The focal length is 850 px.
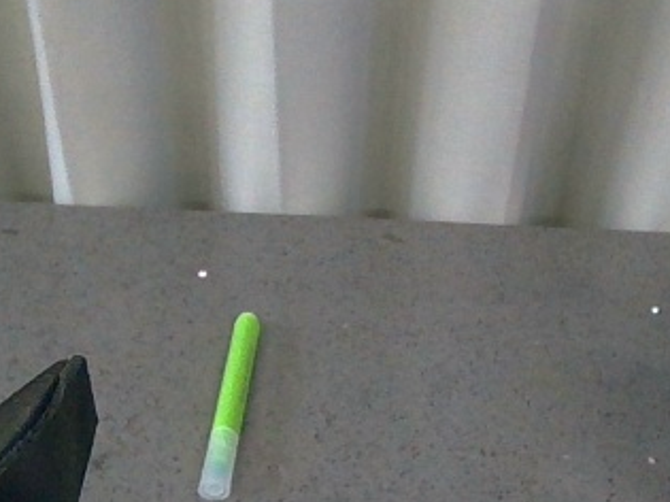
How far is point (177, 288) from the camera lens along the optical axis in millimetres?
576

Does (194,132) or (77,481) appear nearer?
(77,481)

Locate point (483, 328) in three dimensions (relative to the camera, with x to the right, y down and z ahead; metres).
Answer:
(0.097, 0.050, 0.552)

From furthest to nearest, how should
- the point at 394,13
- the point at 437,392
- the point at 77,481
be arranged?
the point at 394,13
the point at 437,392
the point at 77,481

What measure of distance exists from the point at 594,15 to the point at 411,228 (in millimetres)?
205

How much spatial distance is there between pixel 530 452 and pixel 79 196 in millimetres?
387

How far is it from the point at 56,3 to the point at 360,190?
0.26 m

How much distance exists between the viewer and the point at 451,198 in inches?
25.58

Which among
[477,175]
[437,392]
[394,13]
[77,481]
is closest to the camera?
[77,481]

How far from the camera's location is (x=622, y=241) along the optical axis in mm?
643

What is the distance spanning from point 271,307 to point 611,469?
0.23 metres

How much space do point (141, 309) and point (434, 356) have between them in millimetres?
192

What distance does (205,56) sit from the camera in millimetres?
605

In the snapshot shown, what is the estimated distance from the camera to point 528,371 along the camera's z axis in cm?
52.0

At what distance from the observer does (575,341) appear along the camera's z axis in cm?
54.5

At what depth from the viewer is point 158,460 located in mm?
452

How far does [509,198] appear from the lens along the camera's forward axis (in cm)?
64.7

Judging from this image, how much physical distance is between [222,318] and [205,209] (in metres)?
0.16

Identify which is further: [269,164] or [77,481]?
[269,164]

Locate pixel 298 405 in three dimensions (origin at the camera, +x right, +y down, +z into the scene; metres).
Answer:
(-0.020, 0.088, 0.489)

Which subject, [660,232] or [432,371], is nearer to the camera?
[432,371]

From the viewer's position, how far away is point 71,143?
62.6 cm

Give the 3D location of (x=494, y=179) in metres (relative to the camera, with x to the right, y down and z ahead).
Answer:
(0.120, -0.054, 0.635)
